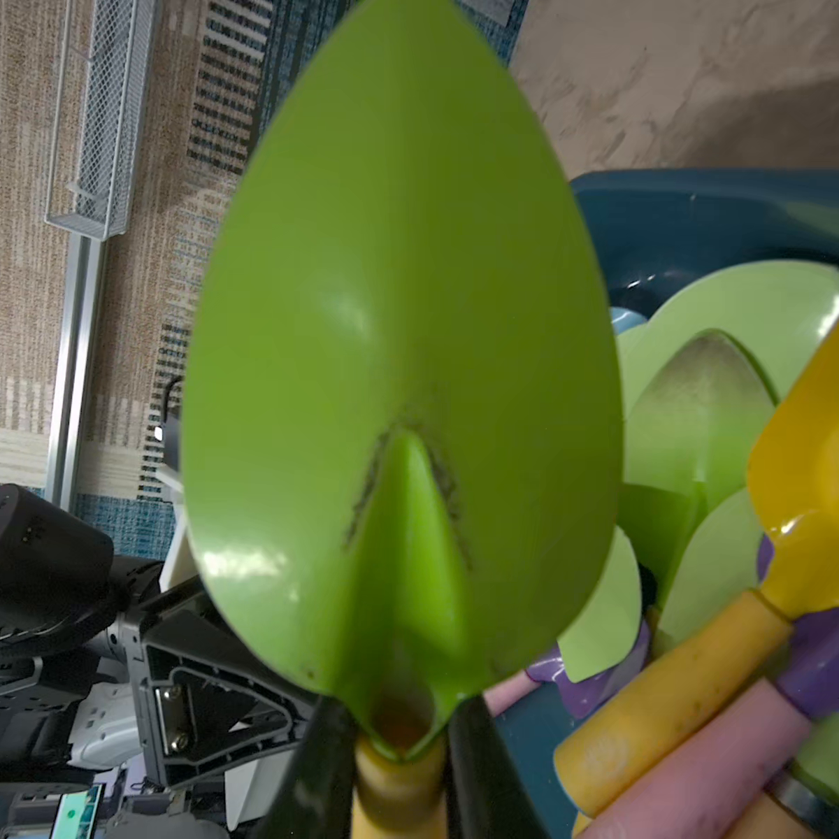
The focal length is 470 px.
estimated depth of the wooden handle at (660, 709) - 17.0 cm
